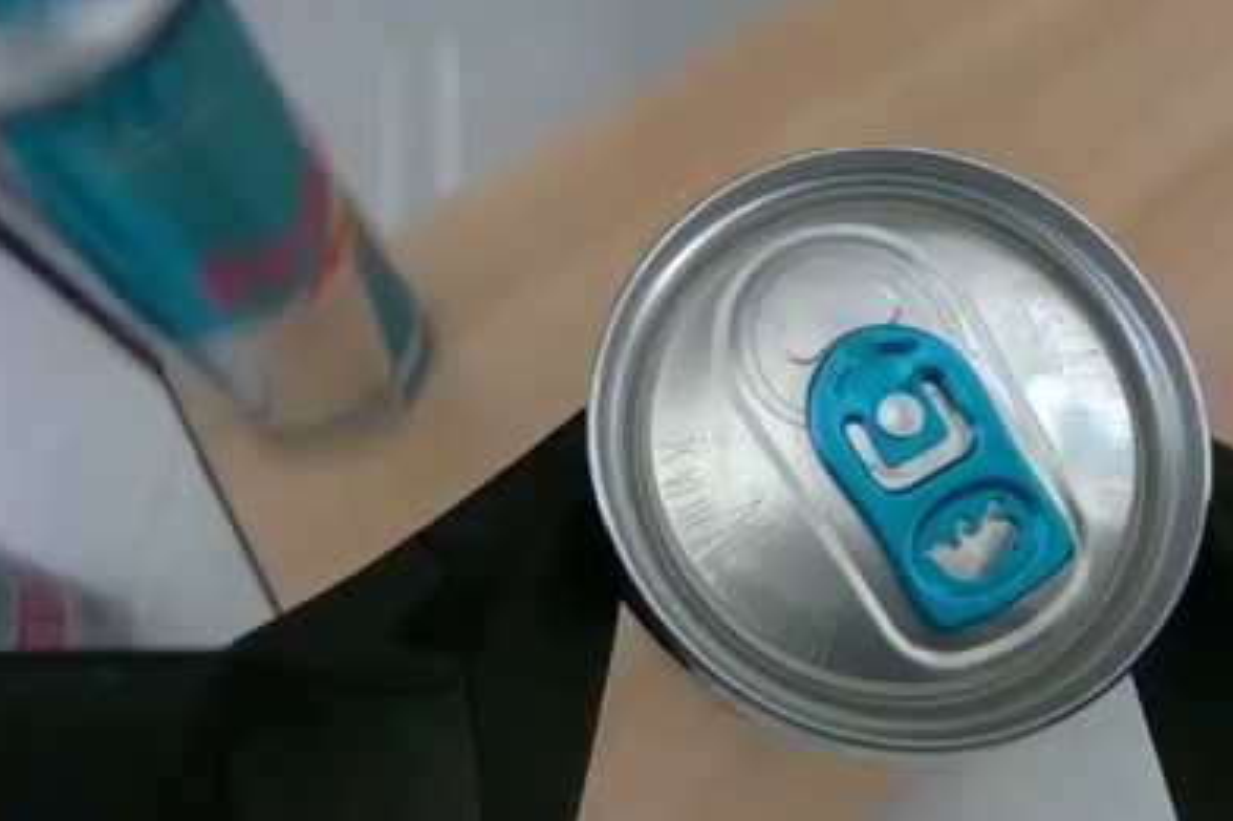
More than 130 mm wide: is that true of the can at <901, 435>? Return a boolean. false
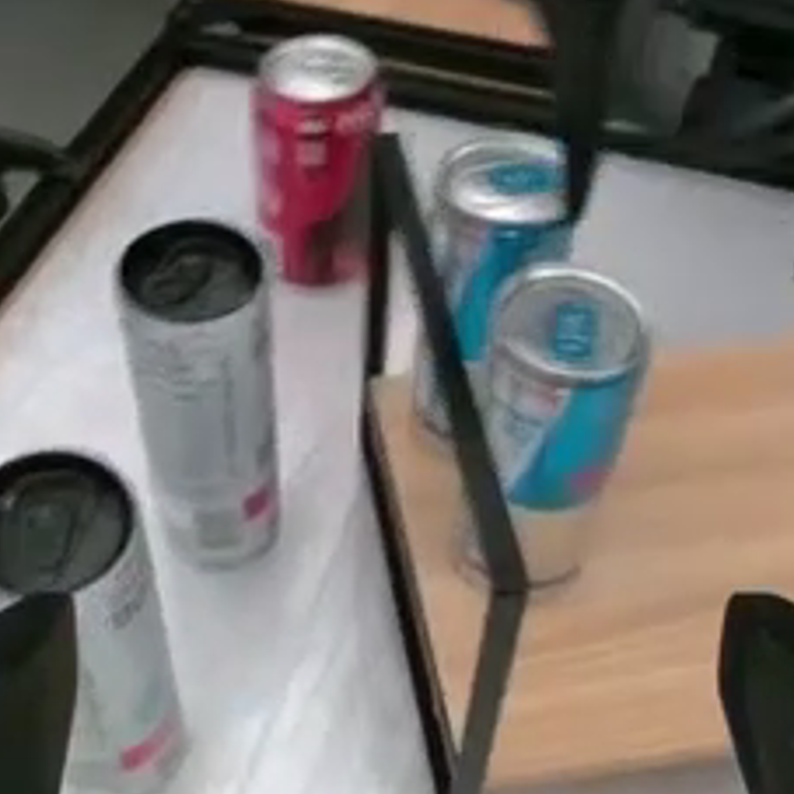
More than 100 mm wide: is that true of the silver can at <194, 288>? Return a boolean. false
